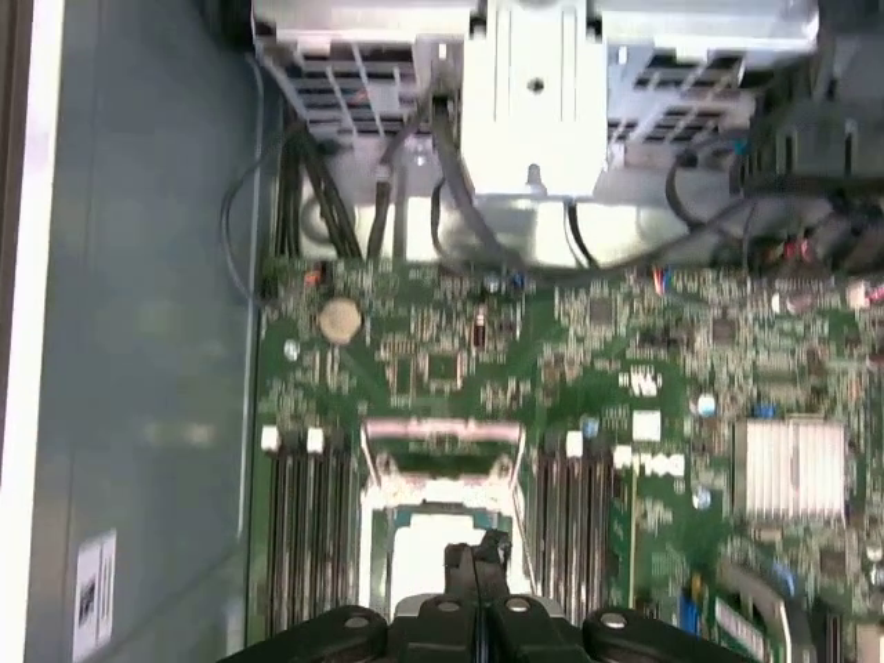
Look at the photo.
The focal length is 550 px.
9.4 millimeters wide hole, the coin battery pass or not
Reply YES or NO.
NO.

